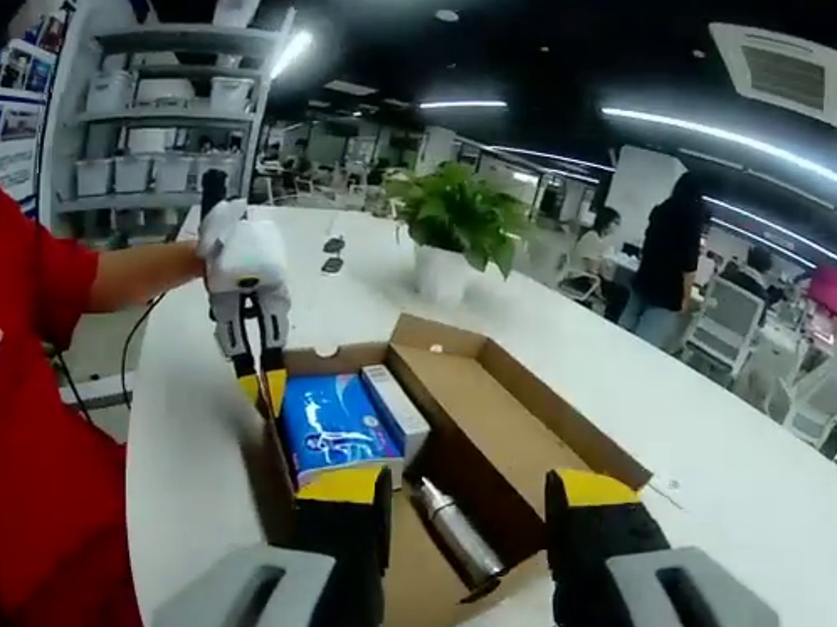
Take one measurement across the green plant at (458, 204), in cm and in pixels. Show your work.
Real size ≈ 18.1 cm
Endpoints: (440, 247), (472, 175)
Size in the image = √((472 - 440)² + (247 - 175)²) = 79 px
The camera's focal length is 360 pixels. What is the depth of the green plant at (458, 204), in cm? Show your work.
Distance from the camera = focal length × real size / size in the image = 360 × 18.1 / 79 = 82.5 cm
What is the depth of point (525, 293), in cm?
114.3
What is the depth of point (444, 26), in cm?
250.3
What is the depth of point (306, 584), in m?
0.05
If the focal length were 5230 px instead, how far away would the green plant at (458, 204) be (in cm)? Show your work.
Distance from the camera = focal length × real size / size in the image = 5230 × 18.1 / 79 = 1198.3 cm
